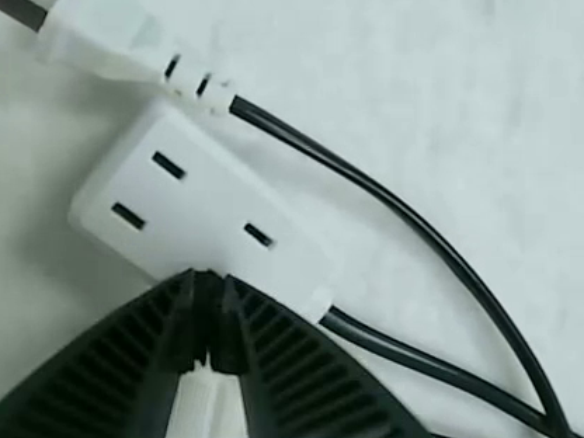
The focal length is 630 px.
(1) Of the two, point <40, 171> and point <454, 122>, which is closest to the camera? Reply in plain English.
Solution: Point <40, 171>, by the look of it.
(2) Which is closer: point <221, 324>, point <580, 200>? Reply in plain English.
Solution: Point <221, 324>, I think.
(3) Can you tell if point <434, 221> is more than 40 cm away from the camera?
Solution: No.
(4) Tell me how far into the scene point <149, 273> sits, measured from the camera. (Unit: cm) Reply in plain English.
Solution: Estimated at 13.7 cm.
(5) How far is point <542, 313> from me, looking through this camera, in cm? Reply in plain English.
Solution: About 18.0 cm.
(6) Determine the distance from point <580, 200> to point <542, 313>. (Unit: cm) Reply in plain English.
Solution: 3.3 cm or so.
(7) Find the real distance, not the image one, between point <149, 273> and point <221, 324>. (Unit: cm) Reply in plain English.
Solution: About 2.4 cm, straight-line.
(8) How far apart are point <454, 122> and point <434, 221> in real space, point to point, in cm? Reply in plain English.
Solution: Roughly 2.6 cm in a straight line.
